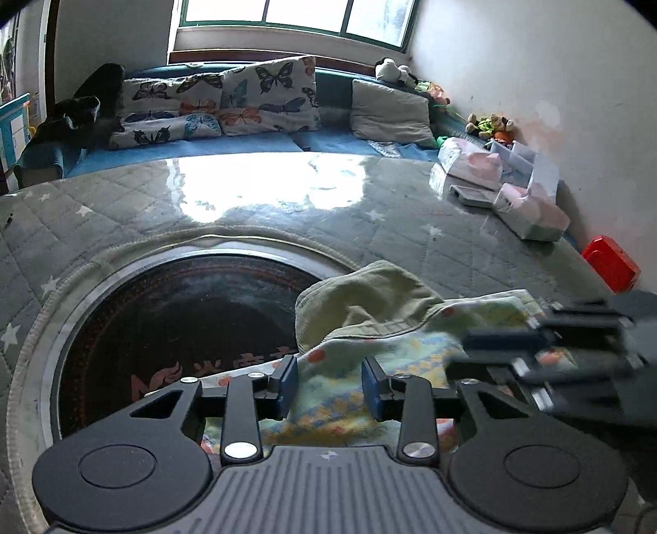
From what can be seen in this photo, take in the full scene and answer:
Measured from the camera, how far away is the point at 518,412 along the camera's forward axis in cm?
7.0

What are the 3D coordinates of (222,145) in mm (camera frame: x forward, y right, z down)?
(1262, -510, -678)

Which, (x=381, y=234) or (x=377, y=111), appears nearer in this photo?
(x=381, y=234)

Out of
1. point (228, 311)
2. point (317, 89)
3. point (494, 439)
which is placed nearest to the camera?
point (494, 439)

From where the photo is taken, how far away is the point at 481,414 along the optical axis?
7.1cm

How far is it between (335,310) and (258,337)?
55 millimetres

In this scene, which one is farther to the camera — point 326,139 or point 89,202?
point 326,139

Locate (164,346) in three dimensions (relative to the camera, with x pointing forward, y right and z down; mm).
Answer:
(178, -110, 38)

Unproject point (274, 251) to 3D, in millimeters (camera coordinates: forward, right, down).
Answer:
(264, -49, -33)

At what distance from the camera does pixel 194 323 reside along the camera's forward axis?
196 mm

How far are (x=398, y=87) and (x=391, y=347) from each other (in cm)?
223.8

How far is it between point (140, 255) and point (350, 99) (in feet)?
6.372

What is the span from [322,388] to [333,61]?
2.402 meters

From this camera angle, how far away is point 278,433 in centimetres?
14.1

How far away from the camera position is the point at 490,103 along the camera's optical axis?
5.534 ft

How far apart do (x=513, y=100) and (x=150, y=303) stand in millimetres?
2302

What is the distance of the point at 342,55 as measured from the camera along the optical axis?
206.8cm

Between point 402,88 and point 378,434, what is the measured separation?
2.304 meters

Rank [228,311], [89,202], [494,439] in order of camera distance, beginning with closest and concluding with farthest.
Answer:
[494,439] → [228,311] → [89,202]

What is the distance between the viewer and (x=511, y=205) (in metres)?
0.401

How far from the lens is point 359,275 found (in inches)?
8.72

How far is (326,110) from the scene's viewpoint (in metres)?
1.691

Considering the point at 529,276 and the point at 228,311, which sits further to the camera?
the point at 529,276
